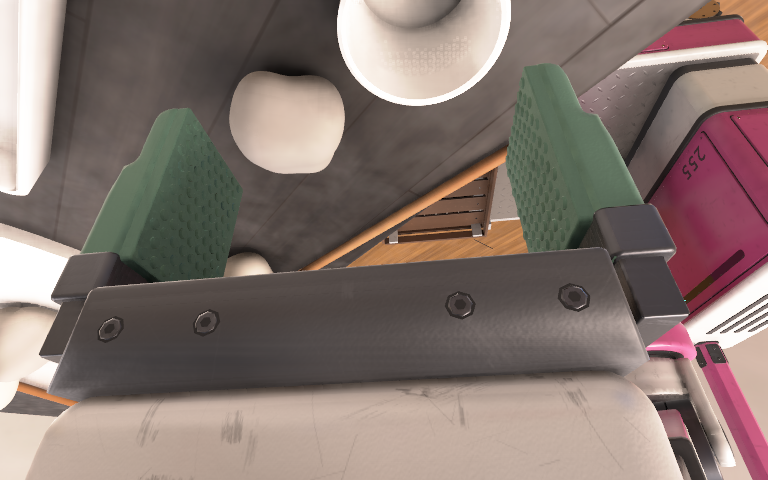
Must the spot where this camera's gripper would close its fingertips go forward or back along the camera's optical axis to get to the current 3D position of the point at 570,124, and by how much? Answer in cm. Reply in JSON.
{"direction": "back", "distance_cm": 3.6}

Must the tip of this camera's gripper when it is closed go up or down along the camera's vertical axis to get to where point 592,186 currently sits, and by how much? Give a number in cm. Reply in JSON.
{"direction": "down", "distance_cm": 2.2}

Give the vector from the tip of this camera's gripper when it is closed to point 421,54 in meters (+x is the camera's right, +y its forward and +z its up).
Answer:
(0.030, 0.109, 0.078)

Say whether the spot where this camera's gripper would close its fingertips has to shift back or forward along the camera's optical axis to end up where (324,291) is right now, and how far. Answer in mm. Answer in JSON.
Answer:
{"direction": "back", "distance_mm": 59}

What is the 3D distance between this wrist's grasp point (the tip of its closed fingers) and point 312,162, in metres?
0.147

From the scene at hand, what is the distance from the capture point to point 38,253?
443mm

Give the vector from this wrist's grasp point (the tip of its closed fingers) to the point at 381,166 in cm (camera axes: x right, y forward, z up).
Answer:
(0.5, 23.6, 3.4)

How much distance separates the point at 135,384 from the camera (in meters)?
0.063

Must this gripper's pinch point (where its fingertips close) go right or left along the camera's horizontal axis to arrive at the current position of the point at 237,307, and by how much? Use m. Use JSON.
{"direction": "left", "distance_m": 0.018}

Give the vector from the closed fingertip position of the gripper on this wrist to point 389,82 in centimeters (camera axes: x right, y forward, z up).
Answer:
(1.0, 9.0, 5.4)

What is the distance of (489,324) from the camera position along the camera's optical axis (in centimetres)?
6.2

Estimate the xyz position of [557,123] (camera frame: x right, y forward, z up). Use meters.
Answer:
(0.041, 0.093, 0.028)

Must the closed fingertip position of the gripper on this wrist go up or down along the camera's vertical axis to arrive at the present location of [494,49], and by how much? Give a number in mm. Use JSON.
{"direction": "up", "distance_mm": 59}

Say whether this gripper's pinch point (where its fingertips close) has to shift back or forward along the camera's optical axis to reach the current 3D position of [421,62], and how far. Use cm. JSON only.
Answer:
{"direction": "forward", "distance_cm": 10.5}

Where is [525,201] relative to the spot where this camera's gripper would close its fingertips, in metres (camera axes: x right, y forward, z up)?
(0.049, -0.011, -0.022)

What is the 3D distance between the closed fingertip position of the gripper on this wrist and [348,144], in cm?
22.0

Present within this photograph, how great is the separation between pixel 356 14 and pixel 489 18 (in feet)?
0.236

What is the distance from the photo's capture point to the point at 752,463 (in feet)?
2.552

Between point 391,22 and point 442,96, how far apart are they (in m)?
0.074

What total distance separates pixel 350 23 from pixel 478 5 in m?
0.072
